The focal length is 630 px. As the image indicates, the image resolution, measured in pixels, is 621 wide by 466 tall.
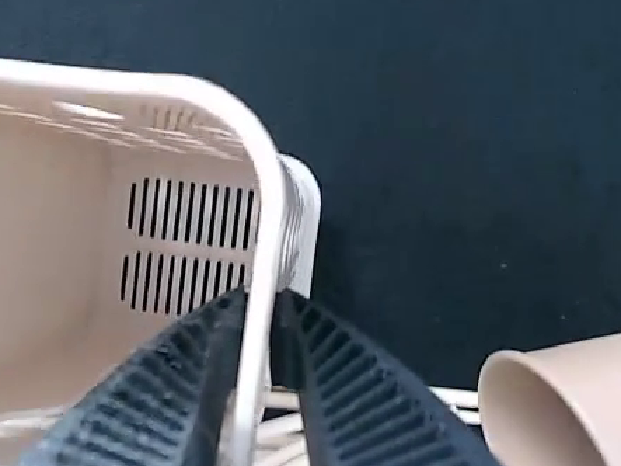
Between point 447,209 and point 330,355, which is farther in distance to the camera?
point 447,209

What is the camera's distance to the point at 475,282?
0.869ft

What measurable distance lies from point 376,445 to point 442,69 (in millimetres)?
231

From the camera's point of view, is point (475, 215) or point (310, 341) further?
point (475, 215)

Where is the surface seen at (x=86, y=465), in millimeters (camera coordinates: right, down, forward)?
(-31, 32, 89)

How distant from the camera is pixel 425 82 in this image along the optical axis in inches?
11.46

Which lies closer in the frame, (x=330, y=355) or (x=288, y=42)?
(x=330, y=355)

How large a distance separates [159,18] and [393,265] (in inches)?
6.42

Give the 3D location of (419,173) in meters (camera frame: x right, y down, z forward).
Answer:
(0.048, -0.026, 0.279)

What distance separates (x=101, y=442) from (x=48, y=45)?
0.862 ft

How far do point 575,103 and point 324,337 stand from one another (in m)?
0.215

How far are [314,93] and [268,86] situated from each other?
0.022m

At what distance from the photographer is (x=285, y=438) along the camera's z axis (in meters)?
0.248

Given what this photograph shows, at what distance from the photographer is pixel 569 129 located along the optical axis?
0.926 ft

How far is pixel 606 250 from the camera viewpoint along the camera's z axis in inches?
10.48

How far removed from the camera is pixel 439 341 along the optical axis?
10.23 inches

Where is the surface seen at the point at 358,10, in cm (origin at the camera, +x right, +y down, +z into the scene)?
(2.3, -10.6, 30.3)

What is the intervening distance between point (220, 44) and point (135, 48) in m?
0.041

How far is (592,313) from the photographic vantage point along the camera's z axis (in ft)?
0.859

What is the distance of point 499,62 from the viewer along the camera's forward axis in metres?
0.293

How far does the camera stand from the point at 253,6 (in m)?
0.305
